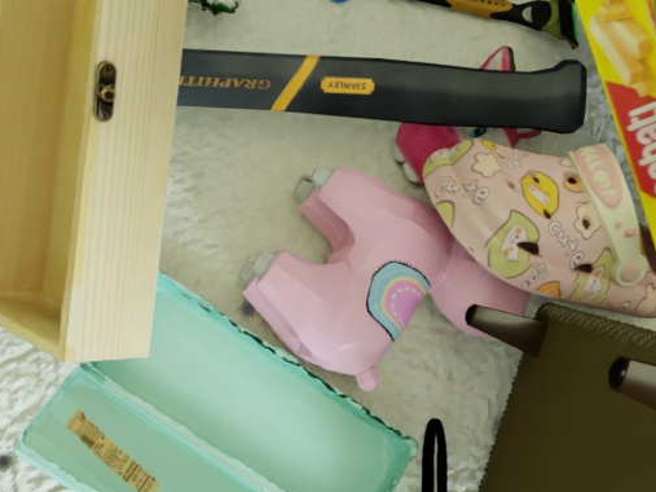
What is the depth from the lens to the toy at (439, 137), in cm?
74.4
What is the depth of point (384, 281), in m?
0.65
